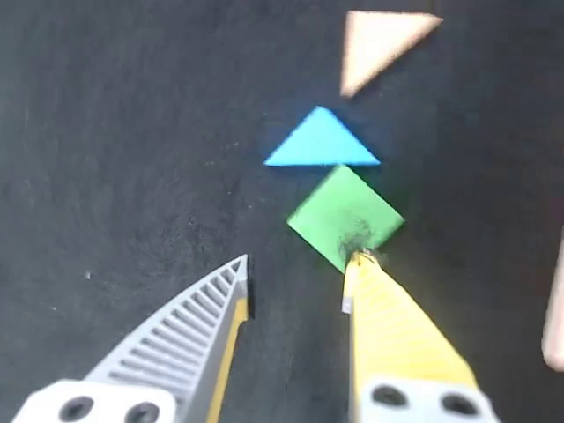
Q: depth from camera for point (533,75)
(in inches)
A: Its depth is about 6.5 inches.
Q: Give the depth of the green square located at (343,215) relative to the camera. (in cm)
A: Its depth is about 17.1 centimetres.
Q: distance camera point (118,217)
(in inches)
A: The depth is 7.2 inches.
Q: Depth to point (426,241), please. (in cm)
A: Roughly 17.5 centimetres.
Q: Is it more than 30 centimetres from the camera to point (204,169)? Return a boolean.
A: false
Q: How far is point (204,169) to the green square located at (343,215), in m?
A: Around 0.065 metres.
